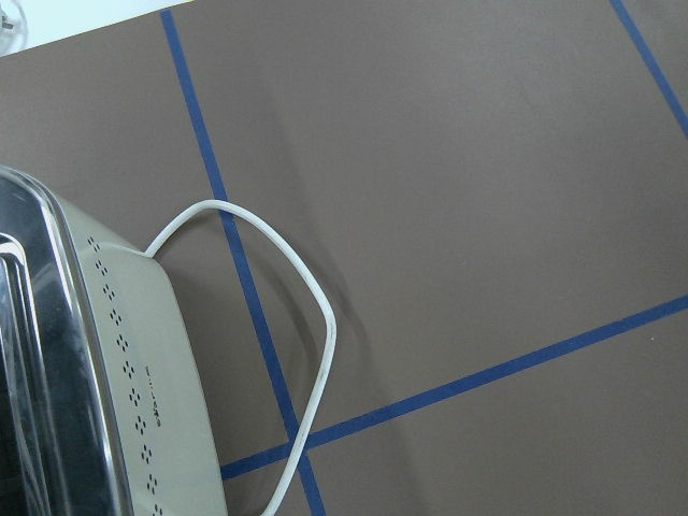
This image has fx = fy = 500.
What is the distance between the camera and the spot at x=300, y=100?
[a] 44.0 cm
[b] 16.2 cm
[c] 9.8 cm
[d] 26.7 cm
a
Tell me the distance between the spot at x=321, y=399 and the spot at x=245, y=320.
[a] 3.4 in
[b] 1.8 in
a
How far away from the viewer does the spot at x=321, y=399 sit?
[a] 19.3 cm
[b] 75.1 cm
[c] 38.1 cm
c
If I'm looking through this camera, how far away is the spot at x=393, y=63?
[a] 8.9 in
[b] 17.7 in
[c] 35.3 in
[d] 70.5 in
b
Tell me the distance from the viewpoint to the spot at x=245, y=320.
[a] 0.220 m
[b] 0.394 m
b
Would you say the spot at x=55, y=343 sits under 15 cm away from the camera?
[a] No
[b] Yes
a
